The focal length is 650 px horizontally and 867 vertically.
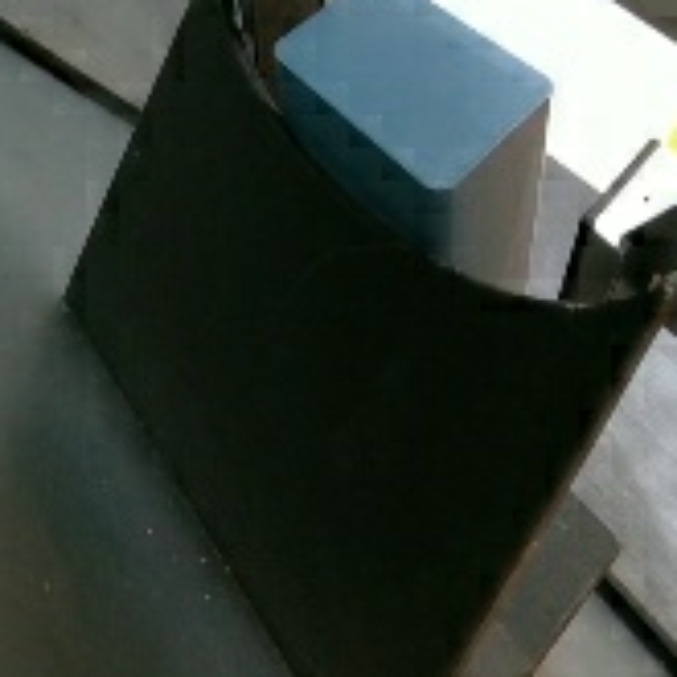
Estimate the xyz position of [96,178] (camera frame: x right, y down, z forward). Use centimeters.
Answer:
(-9.7, -4.8, 26.3)

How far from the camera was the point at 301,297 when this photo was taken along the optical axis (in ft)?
0.404

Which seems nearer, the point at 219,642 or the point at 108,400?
the point at 219,642

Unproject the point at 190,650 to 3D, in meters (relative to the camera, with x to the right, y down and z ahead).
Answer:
(-0.023, 0.037, 0.102)

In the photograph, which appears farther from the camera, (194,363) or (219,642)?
(194,363)

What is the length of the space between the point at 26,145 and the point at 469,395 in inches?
7.75

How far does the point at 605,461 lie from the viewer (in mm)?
326

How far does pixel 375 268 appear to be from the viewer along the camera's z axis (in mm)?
115

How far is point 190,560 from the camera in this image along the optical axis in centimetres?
11.9

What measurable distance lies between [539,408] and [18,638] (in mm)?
76

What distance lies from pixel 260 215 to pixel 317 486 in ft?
0.142

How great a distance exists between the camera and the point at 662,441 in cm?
33.3

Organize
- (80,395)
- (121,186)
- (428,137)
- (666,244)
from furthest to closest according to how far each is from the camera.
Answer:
(121,186), (80,395), (428,137), (666,244)

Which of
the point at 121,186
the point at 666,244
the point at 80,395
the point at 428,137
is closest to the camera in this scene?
the point at 666,244

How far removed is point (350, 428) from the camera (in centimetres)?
11.4

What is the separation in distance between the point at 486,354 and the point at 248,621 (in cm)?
5.6

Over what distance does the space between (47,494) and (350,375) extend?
0.053 meters

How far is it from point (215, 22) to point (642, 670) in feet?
0.792

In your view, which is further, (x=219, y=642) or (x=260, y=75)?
(x=260, y=75)

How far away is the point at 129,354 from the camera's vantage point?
0.491 ft

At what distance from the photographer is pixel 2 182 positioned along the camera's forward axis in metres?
0.195

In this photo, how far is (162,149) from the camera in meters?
0.151

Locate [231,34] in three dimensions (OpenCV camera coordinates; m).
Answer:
(-0.022, -0.048, 0.137)
